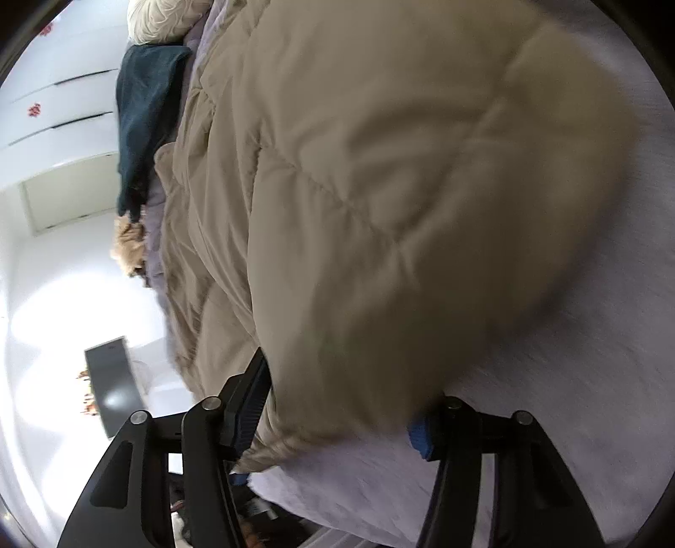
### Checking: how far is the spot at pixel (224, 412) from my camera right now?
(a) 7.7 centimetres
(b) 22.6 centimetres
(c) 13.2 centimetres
a

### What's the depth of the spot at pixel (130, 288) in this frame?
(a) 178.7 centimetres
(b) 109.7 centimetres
a

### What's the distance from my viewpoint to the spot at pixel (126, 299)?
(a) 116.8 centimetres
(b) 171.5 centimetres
b

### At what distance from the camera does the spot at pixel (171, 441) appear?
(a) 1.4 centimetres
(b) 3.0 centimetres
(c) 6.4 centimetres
c

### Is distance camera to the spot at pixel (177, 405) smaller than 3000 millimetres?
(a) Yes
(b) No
a

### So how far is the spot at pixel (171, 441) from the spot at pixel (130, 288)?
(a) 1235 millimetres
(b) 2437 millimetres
b

